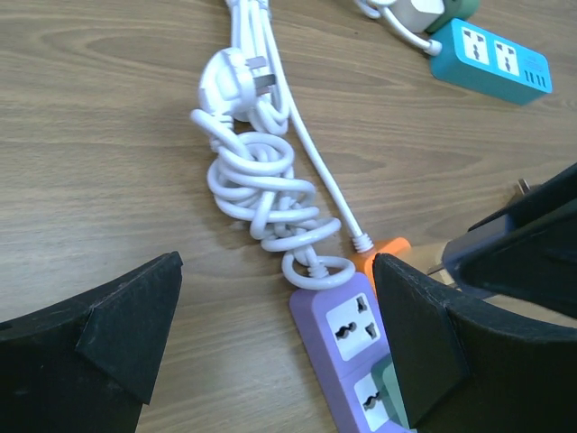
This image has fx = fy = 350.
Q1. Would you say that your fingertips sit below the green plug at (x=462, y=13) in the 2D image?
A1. yes

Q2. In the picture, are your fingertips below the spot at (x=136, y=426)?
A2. no

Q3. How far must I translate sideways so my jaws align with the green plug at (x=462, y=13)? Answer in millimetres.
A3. right 173

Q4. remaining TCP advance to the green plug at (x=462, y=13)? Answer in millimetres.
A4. 289

